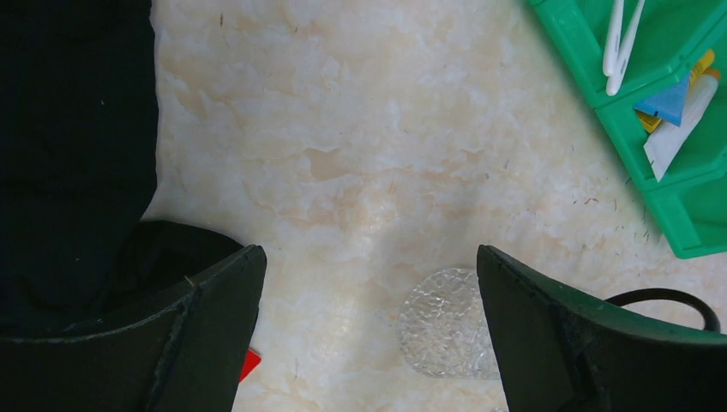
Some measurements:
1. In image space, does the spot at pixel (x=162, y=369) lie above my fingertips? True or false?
False
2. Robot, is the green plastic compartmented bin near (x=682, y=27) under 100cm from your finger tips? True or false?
True
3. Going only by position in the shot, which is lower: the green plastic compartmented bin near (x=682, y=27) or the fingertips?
The fingertips
